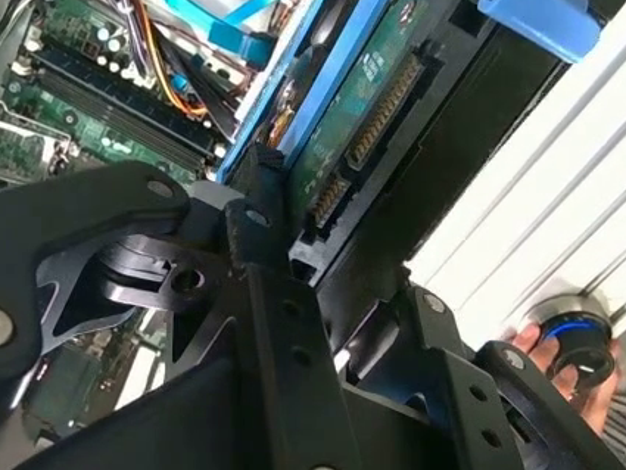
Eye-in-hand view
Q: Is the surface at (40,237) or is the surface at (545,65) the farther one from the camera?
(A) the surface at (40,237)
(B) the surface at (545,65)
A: B
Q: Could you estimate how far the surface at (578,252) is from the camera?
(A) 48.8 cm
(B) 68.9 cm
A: A
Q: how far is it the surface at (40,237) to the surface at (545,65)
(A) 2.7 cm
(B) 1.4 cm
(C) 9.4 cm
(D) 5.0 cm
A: C
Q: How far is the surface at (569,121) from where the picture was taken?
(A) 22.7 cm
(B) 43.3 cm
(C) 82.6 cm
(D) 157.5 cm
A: B
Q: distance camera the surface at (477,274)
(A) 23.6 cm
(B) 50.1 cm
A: B
